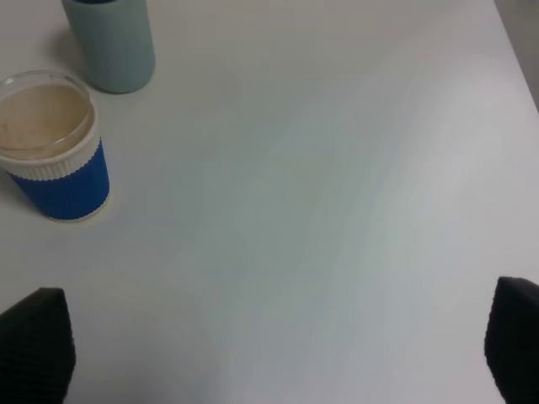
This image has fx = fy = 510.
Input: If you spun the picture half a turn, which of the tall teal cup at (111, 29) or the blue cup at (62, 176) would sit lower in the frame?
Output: The tall teal cup.
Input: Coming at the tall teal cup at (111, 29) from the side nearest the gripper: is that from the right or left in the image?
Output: Right.
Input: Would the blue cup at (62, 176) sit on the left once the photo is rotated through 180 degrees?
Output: No.
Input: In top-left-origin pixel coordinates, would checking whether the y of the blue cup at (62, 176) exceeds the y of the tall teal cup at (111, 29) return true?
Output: Yes.
